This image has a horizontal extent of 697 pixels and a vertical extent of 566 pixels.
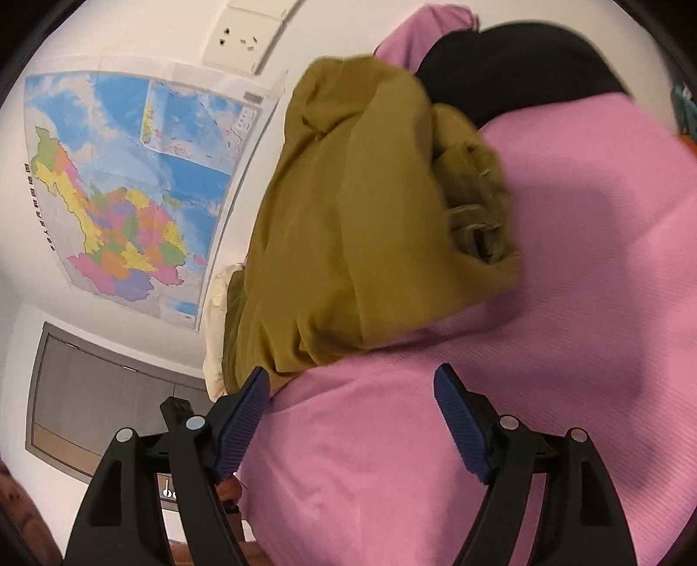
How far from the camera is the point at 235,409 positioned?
0.080m

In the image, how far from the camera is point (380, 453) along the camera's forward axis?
14.4cm

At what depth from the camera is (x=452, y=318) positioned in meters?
0.134

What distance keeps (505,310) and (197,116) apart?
44.6cm

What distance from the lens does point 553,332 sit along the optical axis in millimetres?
83

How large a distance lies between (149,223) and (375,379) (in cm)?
58.5

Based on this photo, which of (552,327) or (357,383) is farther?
(357,383)

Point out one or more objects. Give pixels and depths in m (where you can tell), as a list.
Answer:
- map [131,187]: 0.370 m
- black garment [514,70]
- pink sheet [566,305]: 0.081 m

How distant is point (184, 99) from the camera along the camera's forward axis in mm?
256

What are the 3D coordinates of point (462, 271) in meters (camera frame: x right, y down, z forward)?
(0.042, -0.010, 0.094)

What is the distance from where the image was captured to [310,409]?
0.234 meters

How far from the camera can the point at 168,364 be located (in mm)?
1388

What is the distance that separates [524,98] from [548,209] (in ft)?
0.282

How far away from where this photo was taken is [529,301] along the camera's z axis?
9.7cm

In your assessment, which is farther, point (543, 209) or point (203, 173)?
point (203, 173)

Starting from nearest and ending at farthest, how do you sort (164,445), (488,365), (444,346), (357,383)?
(164,445) < (488,365) < (444,346) < (357,383)

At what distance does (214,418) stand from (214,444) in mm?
13

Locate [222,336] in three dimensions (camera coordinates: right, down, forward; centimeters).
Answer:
(-25.1, 7.5, 49.0)
